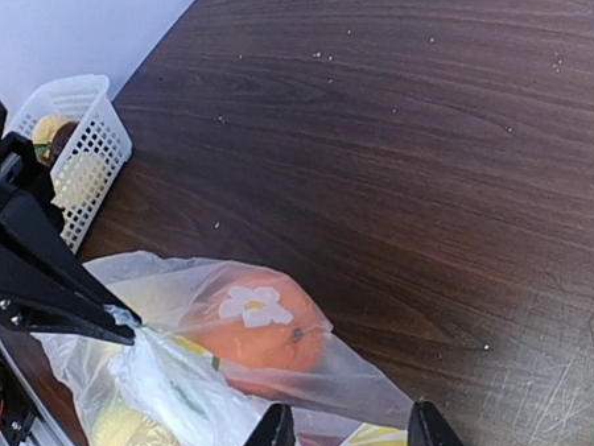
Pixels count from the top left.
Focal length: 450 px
Should the robot move its gripper left or right to get away from the plastic bag at pixel column 232, row 339?
A: left
B: right
B
which way should the gripper go, right or left, to give the flower sticker more room?
A: right
B: left
A
